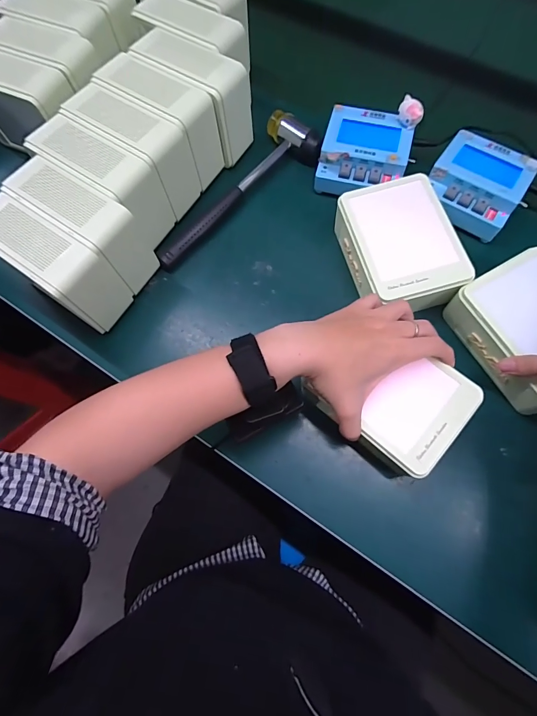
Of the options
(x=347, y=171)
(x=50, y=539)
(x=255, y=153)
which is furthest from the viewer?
(x=255, y=153)

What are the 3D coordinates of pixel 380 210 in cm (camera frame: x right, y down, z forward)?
(12.1, -15.9, 39.7)

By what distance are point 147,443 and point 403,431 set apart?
0.718 ft

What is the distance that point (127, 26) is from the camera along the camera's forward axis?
0.48m

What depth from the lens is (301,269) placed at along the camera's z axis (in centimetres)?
44.3

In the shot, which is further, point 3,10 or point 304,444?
point 3,10

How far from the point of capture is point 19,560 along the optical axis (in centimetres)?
19.2

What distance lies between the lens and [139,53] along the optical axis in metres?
0.42

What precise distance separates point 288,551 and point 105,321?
45.0 centimetres

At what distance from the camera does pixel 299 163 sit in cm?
47.3

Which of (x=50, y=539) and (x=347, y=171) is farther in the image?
(x=347, y=171)

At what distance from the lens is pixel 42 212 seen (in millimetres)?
364

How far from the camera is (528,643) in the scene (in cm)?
32.5

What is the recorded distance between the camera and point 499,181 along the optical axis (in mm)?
411

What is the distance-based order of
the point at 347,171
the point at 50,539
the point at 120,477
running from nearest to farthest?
1. the point at 50,539
2. the point at 120,477
3. the point at 347,171

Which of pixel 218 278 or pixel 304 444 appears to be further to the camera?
pixel 218 278

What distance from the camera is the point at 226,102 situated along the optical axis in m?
0.41

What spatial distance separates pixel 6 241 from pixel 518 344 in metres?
0.49

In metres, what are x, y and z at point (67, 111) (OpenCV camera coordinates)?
(-0.219, -0.269, 0.401)

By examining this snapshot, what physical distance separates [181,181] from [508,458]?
46.3 centimetres

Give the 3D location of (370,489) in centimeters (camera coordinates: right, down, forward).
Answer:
(10.6, 13.6, 38.1)

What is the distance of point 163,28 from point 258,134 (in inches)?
6.07

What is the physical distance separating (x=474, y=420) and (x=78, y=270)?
419 mm
